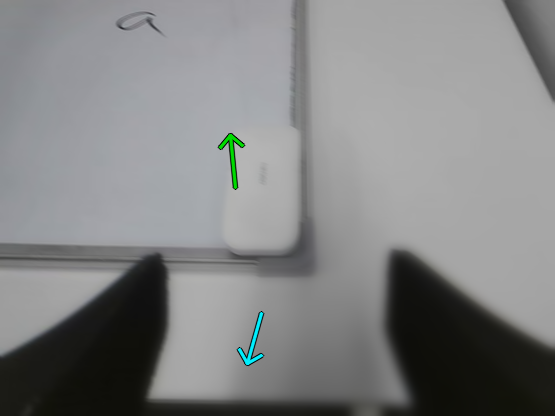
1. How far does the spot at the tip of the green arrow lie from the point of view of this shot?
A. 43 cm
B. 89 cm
A
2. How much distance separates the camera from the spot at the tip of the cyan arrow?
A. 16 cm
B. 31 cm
B
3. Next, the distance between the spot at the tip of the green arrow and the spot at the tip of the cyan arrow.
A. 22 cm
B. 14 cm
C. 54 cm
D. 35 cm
A
